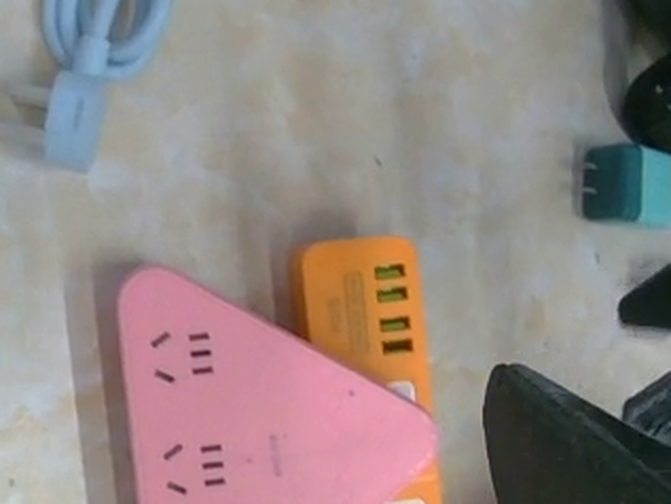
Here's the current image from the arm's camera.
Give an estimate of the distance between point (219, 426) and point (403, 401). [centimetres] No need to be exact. Looks like 7 centimetres.
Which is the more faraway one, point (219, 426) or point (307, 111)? Point (307, 111) is farther.
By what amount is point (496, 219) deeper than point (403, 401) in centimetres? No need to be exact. 13 centimetres, approximately.
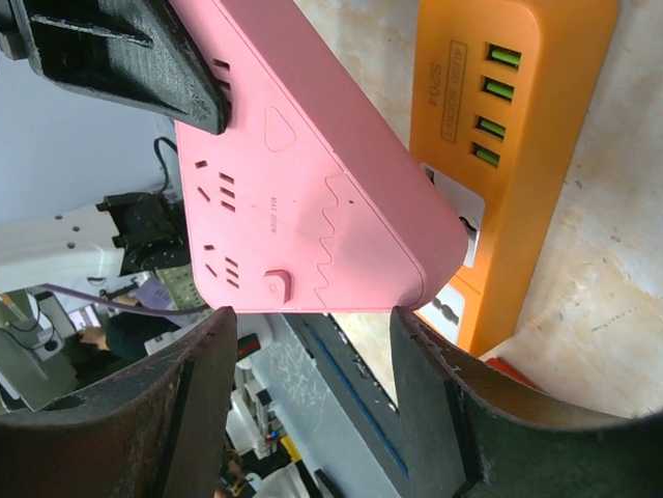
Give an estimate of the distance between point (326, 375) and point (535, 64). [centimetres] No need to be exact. Looks like 42 centimetres.
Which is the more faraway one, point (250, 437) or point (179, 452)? Point (250, 437) is farther.
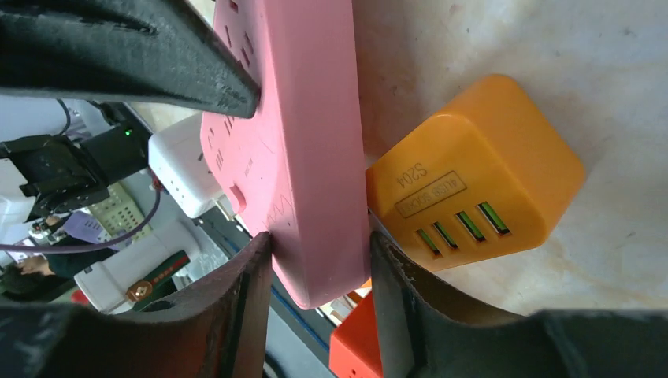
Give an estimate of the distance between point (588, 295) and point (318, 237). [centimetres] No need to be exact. Looks like 11 centimetres.
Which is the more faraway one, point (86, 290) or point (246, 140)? Point (86, 290) is farther.
